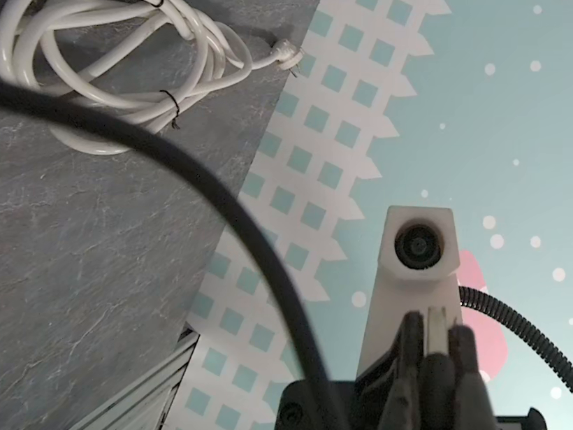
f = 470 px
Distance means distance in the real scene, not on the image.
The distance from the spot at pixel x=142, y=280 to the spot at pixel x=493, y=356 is 45cm.
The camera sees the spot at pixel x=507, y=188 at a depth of 60cm.
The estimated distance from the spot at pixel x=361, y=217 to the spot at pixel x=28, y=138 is 43cm.
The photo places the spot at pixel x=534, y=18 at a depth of 56cm.
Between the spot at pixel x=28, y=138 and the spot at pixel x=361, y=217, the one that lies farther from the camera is the spot at pixel x=361, y=217.
